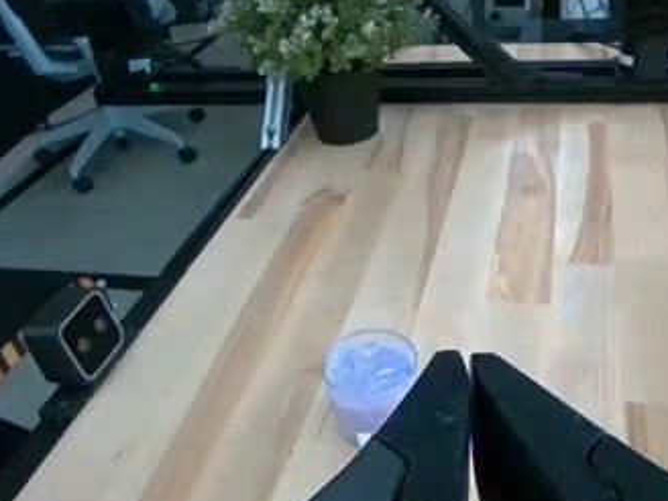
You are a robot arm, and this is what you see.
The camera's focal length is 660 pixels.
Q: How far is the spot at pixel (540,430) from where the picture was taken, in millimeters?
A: 75
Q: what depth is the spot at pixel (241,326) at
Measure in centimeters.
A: 46.0
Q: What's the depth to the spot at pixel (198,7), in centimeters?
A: 355.1
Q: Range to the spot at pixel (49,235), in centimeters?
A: 232.7
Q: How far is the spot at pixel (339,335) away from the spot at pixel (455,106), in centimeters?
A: 36.7
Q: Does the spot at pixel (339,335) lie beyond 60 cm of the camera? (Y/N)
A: N
